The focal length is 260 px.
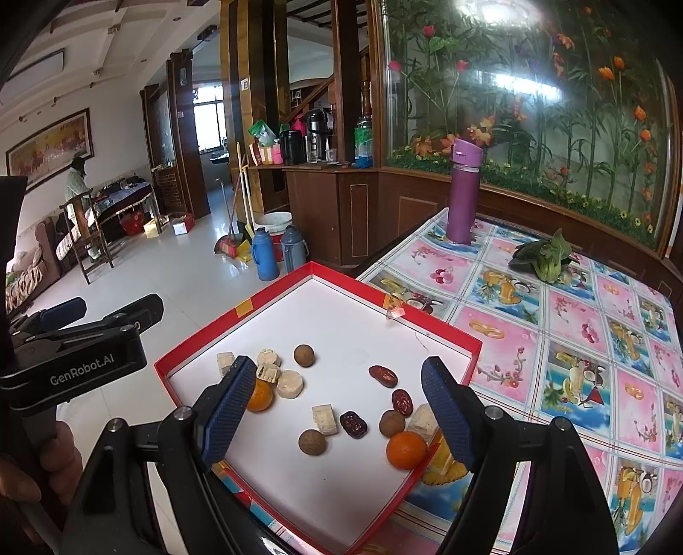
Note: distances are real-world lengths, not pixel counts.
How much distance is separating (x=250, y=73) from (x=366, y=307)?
6.690 ft

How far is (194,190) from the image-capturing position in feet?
9.826

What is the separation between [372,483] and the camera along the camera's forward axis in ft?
0.555

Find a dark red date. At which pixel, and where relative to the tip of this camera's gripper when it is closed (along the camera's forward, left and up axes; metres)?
(353,424), offset (0.072, -0.012, -0.078)

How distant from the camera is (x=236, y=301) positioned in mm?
1621

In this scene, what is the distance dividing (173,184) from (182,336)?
114.40 inches

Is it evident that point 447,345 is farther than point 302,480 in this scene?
Yes

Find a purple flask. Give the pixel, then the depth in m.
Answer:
(463,192), 0.468 m

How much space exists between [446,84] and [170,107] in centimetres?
335.2

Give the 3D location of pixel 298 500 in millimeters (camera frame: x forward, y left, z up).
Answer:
(157, 32, -169)

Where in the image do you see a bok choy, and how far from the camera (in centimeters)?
[544, 256], 36.5 centimeters

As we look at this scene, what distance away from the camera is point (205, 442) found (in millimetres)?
65

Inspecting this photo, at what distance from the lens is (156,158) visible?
3284 mm

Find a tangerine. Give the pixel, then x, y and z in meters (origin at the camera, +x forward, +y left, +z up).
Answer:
(406, 449), at (0.169, -0.052, -0.123)

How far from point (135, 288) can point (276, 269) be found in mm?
1372

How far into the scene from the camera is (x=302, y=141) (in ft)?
4.998

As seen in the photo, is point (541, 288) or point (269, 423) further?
point (541, 288)

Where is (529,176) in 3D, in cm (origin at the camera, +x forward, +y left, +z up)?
(98.6, -96.7, 56.7)

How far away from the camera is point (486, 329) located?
0.314 metres

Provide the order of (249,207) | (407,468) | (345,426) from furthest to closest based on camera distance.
(249,207), (345,426), (407,468)

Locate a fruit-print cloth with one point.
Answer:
[598, 342]

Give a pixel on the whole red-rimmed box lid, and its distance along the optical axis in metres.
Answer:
[444,331], 0.288 metres

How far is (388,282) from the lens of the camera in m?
0.401
